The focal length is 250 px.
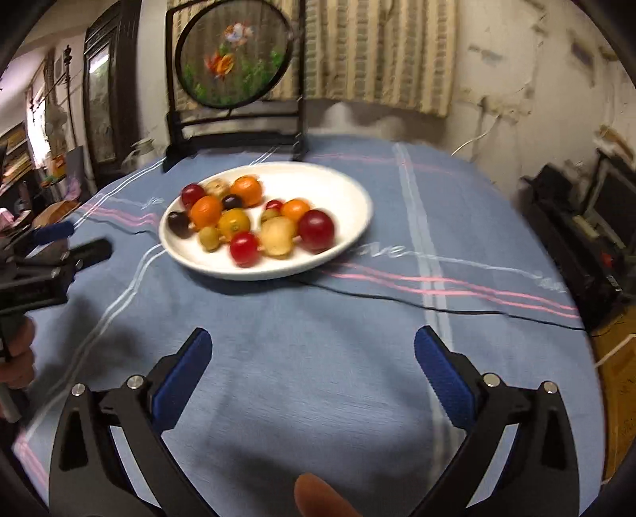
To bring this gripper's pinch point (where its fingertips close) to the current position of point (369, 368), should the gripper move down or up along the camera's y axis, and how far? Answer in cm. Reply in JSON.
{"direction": "down", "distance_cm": 4.1}

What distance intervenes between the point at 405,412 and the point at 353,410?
0.04 m

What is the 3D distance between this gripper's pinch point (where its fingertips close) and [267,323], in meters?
0.07

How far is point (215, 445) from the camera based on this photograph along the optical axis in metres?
0.11

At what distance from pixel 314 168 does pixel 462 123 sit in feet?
3.15

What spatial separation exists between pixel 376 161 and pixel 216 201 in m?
0.33

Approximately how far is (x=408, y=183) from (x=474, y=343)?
0.29 m

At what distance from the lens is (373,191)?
358mm

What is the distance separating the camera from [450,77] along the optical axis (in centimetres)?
64.1

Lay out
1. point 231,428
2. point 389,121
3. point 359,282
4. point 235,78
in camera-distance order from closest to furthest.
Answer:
point 231,428
point 359,282
point 235,78
point 389,121

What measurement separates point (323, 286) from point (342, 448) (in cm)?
13.8

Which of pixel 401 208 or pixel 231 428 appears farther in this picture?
pixel 401 208

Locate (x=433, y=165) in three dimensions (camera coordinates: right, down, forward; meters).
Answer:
(0.255, -0.204, 0.456)

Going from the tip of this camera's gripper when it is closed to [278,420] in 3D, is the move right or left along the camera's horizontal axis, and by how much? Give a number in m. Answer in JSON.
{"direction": "left", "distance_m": 0.024}

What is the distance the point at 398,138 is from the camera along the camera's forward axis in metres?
0.99

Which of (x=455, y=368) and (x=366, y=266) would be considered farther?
(x=366, y=266)

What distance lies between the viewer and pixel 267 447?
0.12 metres

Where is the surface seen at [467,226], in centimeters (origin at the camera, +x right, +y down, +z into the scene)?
(21.1, -4.7, 28.9)

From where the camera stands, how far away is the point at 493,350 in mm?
155

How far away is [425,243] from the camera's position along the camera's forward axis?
0.855 ft

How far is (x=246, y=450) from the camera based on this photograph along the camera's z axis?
11.4cm

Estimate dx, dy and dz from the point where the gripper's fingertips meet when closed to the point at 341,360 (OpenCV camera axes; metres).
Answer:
(0.018, 0.035, 0.035)

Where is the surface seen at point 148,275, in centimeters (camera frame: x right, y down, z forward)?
(-18.3, 1.7, 22.4)

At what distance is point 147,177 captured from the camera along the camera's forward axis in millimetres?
461

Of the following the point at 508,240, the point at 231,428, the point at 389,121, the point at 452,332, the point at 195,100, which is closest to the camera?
the point at 231,428

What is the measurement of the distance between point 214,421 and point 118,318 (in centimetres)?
14.8

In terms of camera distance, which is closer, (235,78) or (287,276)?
(287,276)
